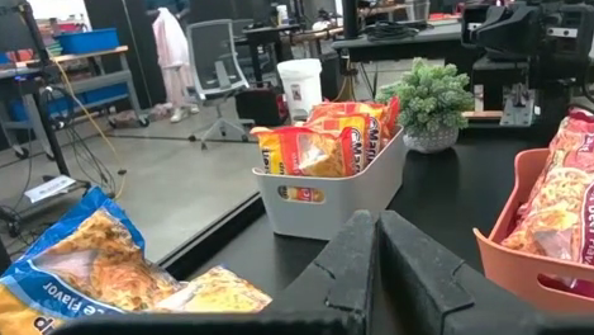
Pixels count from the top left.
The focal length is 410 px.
I need to know which of the surface at (514, 28) and the surface at (100, 177) is farther from the camera. Answer in JSON.
Answer:
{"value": "surface at (100, 177)"}
What distance separates the white bin at pixel (323, 198) from the camera? Answer in mm. Answer in JSON.
Answer:
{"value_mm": 439}
please estimate depth for the surface at (351, 47)
Answer in mm. Answer in JSON.
Answer:
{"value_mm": 1234}
How far is the surface at (429, 41) beyond the surface at (393, 137) as seen from the camera? Answer in mm. Answer in JSON.
Answer:
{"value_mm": 541}
